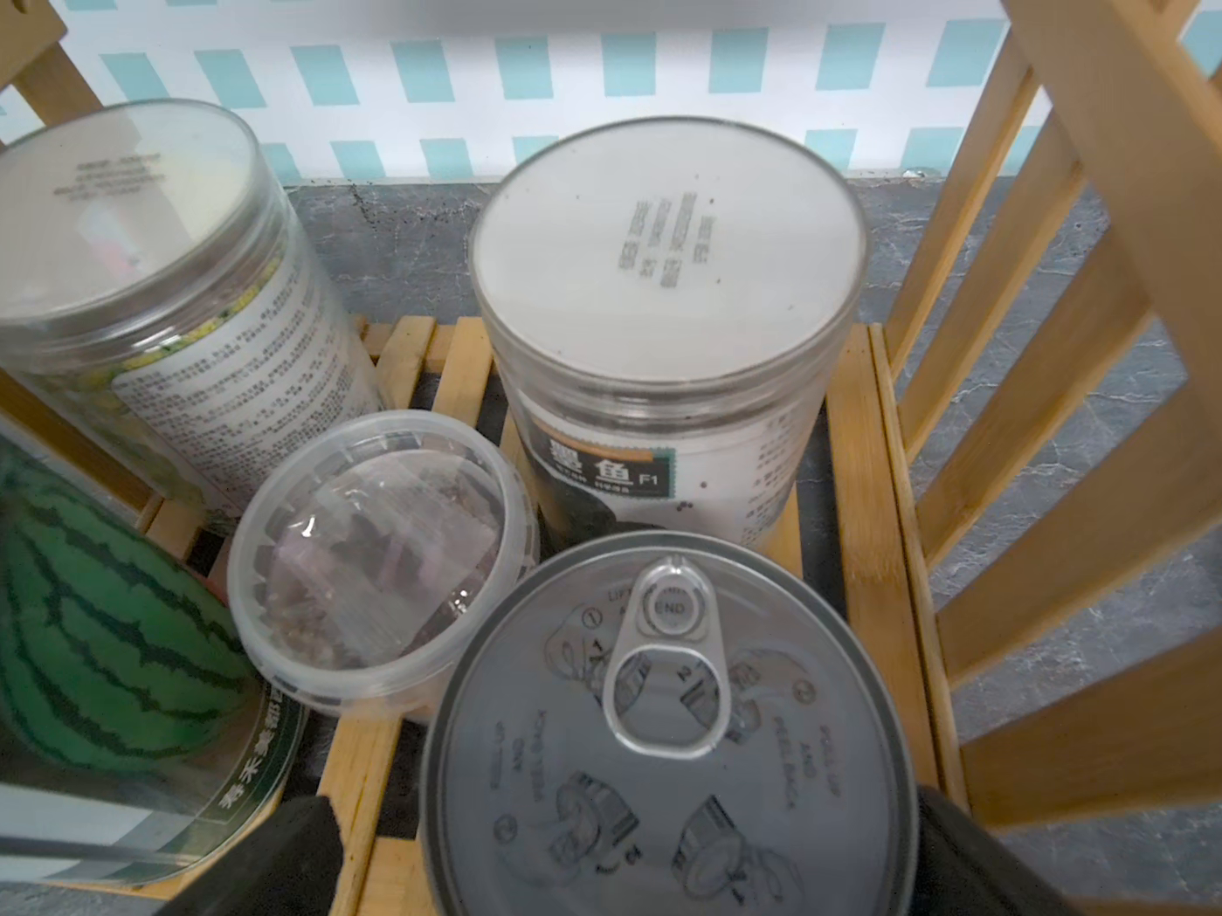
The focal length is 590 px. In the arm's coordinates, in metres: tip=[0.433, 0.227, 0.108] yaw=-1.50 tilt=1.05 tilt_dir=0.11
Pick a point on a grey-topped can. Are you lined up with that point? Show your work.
Grey-topped can: at (669, 772)
Going straight down, the gripper lands at: (613, 842)
Offset right in the image: about 0.010 m
Offset up in the image: about 0.008 m
Image right, in the arm's axes = (cos(yaw), sin(yaw)) = (cos(-1.50), sin(-1.50)) = (0.071, -0.997)
Image up, in the arm's axes = (-sin(yaw), cos(yaw)) = (0.997, 0.071)
Move = offset right * image right + offset up * image up = 0.010 * (0.071, -0.997) + 0.008 * (0.997, 0.071) = (0.009, -0.009) m
Target = tip + move = (0.433, 0.227) + (0.009, -0.009) = (0.442, 0.218) m
Distance to move = sqrt(0.009^2 + (-0.009)^2) = 0.013 m
Lined up (within 0.02 m)? 0.013 < 0.02, so yes
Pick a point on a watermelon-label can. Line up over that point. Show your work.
Watermelon-label can: at (10, 618)
Going straight down, the gripper lands at: (613, 842)
Offset right in the image: about -0.099 m
Offset up in the image: about 0.028 m
Image right, in the arm's axes = (cos(yaw), sin(yaw)) = (cos(-1.50), sin(-1.50)) = (0.071, -0.997)
Image up, in the arm's axes = (-sin(yaw), cos(yaw)) = (0.997, 0.071)
Move = offset right * image right + offset up * image up = -0.099 * (0.071, -0.997) + 0.028 * (0.997, 0.071) = (0.021, 0.101) m
Target = tip + move = (0.433, 0.227) + (0.021, 0.101) = (0.454, 0.328) m
Distance to move = sqrt(0.021^2 + 0.101^2) = 0.103 m
Lined up before the move (within 0.02 m)? 0.103 >= 0.02, so no
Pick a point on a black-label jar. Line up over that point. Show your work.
Black-label jar: at (669, 236)
Going straight down, the gripper lands at: (613, 842)
Offset right in the image: about 0.014 m
Offset up in the image: about 0.106 m
Image right, in the arm's axes = (cos(yaw), sin(yaw)) = (cos(-1.50), sin(-1.50)) = (0.071, -0.997)
Image up, in the arm's axes = (-sin(yaw), cos(yaw)) = (0.997, 0.071)
Move = offset right * image right + offset up * image up = 0.014 * (0.071, -0.997) + 0.106 * (0.997, 0.071) = (0.107, -0.006) m
Target = tip + move = (0.433, 0.227) + (0.107, -0.006) = (0.540, 0.221) m
Distance to move = sqrt(0.107^2 + (-0.006)^2) = 0.107 m
Lined up before the move (within 0.02 m)? 0.107 >= 0.02, so no
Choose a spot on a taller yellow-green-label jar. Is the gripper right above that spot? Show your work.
Taller yellow-green-label jar: at (93, 218)
Going straight down, the gripper lands at: (613, 842)
Offset right in the image: about -0.129 m
Offset up in the image: about 0.125 m
Image right, in the arm's axes = (cos(yaw), sin(yaw)) = (cos(-1.50), sin(-1.50)) = (0.071, -0.997)
Image up, in the arm's axes = (-sin(yaw), cos(yaw)) = (0.997, 0.071)
Move = offset right * image right + offset up * image up = -0.129 * (0.071, -0.997) + 0.125 * (0.997, 0.071) = (0.115, 0.137) m
Target = tip + move = (0.433, 0.227) + (0.115, 0.137) = (0.548, 0.364) m
Distance to move = sqrt(0.115^2 + 0.137^2) = 0.179 m
Lined up (within 0.02 m)? 0.179 >= 0.02, so no
